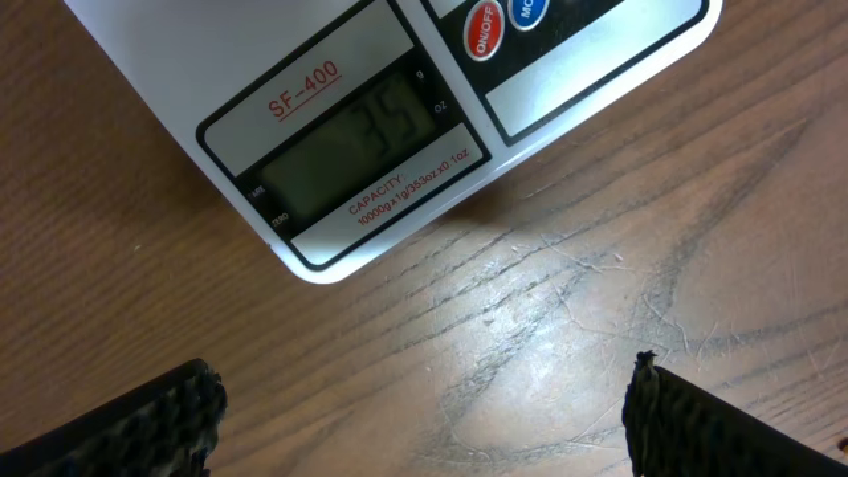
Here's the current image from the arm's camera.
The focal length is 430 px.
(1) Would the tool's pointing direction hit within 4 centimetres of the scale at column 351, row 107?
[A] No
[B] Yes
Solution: A
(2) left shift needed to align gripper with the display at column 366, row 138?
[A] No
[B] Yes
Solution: B
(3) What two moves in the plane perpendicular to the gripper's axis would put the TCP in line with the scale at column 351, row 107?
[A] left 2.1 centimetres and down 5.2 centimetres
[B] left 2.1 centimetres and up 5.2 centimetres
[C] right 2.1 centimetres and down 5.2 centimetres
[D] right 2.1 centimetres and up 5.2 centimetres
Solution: B
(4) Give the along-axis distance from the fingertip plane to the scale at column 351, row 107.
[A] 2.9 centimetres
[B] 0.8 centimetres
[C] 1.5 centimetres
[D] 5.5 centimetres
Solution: D
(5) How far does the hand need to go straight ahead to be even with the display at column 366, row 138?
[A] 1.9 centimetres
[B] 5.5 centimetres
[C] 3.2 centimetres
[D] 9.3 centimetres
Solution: B
